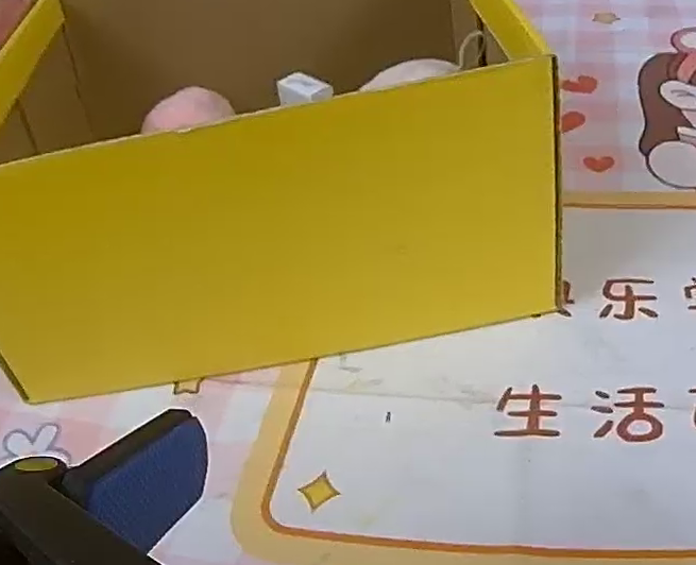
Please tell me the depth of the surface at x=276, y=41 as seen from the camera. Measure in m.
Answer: 0.451 m
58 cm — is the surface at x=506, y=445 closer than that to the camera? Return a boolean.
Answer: True
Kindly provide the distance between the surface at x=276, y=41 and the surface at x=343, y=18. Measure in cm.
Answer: 4.2 cm
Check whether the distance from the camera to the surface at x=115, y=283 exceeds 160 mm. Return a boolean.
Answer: True
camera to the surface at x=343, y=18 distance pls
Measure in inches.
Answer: 17.5 in
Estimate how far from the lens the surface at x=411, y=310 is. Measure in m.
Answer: 0.316 m
